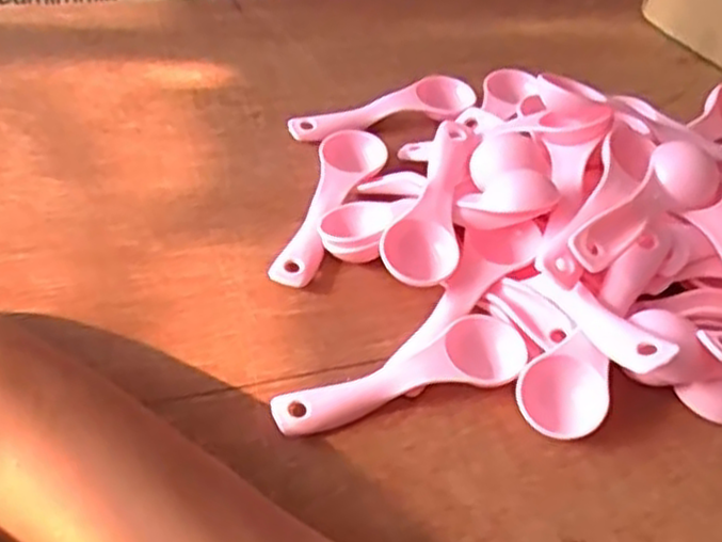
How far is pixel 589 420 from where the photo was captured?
0.34 meters

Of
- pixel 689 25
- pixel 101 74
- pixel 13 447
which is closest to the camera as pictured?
pixel 13 447

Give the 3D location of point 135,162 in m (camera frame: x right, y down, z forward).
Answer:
(-0.128, -0.062, 0.444)

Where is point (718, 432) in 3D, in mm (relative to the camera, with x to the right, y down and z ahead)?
(157, 71, 359)

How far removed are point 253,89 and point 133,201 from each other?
126 mm

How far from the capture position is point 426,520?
314 millimetres

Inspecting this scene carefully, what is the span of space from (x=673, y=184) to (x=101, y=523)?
1.011ft

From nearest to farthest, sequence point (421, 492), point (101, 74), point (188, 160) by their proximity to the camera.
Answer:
point (421, 492) → point (188, 160) → point (101, 74)

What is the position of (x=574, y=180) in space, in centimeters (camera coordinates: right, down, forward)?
(10.7, -4.5, 40.6)

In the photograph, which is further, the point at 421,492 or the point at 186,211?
the point at 186,211

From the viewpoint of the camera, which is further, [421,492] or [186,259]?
[186,259]

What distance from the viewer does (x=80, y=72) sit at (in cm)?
50.0

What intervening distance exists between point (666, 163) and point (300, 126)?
20.2 cm

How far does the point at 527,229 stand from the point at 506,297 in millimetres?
40

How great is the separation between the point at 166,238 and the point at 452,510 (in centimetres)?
19.8

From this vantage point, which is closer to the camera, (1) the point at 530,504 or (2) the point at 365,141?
(1) the point at 530,504

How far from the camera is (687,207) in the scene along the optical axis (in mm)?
404

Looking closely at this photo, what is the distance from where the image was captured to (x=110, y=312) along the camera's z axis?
370mm

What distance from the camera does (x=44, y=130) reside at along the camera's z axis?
18.01 inches

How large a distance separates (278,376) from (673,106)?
0.35m

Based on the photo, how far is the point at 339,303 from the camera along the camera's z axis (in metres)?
0.39

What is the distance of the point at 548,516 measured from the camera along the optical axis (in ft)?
1.05

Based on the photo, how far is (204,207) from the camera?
42.3 centimetres
